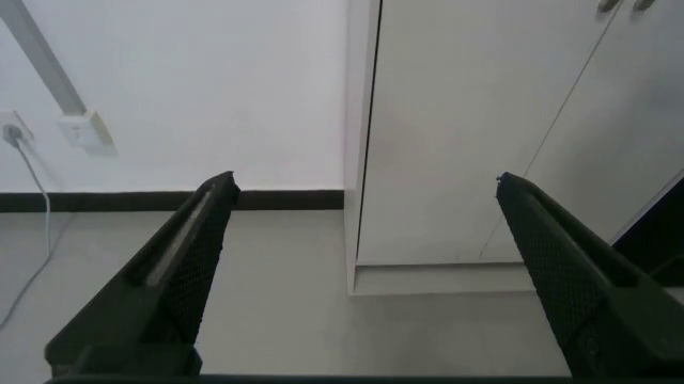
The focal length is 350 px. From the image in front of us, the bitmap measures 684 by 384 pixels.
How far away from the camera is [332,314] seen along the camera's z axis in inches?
26.40

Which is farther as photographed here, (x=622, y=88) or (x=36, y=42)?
(x=36, y=42)

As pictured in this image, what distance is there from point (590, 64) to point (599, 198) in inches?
9.50

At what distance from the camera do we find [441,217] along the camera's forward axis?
52.8 centimetres

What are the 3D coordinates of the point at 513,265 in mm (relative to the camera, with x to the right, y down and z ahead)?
(362, 143, 728)

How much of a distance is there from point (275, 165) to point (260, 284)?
24.8cm

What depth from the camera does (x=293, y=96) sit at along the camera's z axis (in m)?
0.636

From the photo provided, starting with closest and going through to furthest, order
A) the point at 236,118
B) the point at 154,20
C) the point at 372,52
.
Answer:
the point at 372,52 < the point at 154,20 < the point at 236,118

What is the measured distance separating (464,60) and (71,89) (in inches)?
25.60

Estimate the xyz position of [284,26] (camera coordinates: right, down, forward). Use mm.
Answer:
(-90, -273, 553)

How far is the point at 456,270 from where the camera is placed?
0.718 m

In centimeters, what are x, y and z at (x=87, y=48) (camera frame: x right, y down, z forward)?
(-41.4, -24.3, 56.1)

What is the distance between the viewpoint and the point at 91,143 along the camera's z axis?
658mm

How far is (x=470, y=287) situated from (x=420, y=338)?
0.156 meters

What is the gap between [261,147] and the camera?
2.329 feet

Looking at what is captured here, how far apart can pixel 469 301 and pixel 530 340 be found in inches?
4.92

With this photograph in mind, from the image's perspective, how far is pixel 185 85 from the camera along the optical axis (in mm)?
612

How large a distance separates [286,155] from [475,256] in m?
0.415

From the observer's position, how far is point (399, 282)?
0.699m

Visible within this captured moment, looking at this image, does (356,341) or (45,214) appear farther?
(45,214)

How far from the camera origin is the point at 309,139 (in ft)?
2.300

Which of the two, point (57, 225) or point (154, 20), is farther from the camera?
point (57, 225)

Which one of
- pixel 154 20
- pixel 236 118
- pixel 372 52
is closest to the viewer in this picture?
pixel 372 52
